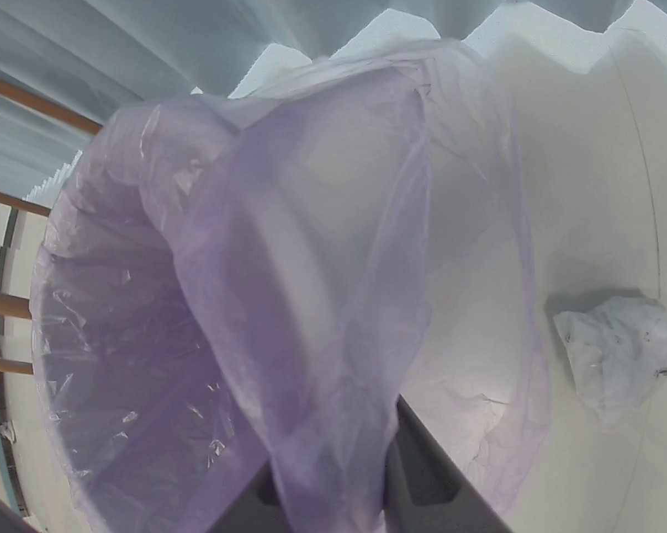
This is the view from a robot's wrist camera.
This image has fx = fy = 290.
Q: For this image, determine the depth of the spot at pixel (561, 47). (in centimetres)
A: That's 23.0 centimetres.
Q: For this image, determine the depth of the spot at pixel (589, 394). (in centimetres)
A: That's 15.3 centimetres.
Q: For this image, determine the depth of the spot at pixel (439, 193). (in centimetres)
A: That's 25.2 centimetres.
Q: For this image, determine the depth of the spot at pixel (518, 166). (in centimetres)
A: That's 24.2 centimetres.
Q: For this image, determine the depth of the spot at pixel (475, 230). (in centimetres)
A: That's 24.2 centimetres.
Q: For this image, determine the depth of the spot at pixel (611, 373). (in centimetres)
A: That's 15.0 centimetres.
